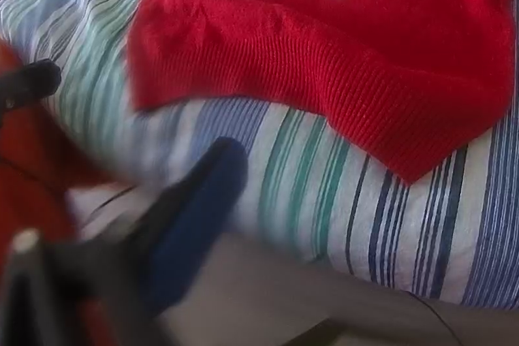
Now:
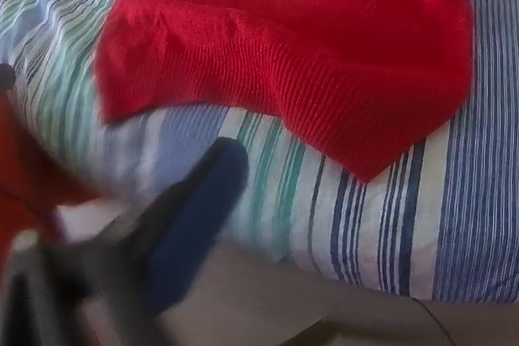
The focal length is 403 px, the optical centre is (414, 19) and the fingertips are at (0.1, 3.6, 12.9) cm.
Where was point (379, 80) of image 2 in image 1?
[426, 85]
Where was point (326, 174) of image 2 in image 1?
[370, 175]
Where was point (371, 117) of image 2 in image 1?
[418, 121]
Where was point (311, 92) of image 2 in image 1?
[356, 92]
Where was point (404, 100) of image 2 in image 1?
[450, 107]
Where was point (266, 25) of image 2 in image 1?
[313, 23]
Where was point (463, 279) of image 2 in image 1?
[495, 284]
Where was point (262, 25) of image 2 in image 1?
[309, 23]
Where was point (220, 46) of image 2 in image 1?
[264, 41]
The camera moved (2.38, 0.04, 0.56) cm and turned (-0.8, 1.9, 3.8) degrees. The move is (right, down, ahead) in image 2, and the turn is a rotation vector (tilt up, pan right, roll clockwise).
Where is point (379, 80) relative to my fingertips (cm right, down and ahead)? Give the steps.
Same point in image 1: (426, 85)
Lens distortion: small
With the camera's turn undone = (426, 85) rotated by (0.8, -1.9, -3.8) degrees = (417, 79)
Disparity in x = 417 - 379 = 38 px
Pixels from centre = 417 - 414 = 3 px
Depth = (focal length × move right - pixels from centre × move ahead) / disparity = (403 × 2.38 - 3 × 0.56) / 38 = (959.14 - 1.68) / 38 = 957.46 / 38 = 25.2 cm
Right of the camera = (x - centre x) × depth / focal length = (379 - 414) × 25.2 / 403 = -2.2 cm
Down from the camera = (y - centre y) × depth / focal length = (80 - 19) × 25.2 / 403 = 3.8 cm
Offset = (right, down, depth) - fingertips = (-2.2, 3.8, 25.2) - (0.1, 3.6, 12.9) = (-2.3, 0.2, 12.3) cm
If I closed now, would that point be between the fingertips? no
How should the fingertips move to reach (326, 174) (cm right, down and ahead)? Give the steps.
Same point in image 1: (370, 175)
Lens distortion: too large to triangulate
Depth by eye ≈ 22.7 cm
Right of the camera ≈ -5.3 cm
Down from the camera ≈ 9.4 cm
Offset = (right, down, depth) - fingertips = (-5.3, 9.4, 22.7) - (0.1, 3.6, 12.9) = (-5.4, 5.8, 9.8) cm
If I closed now, would that point be between the fingertips? no
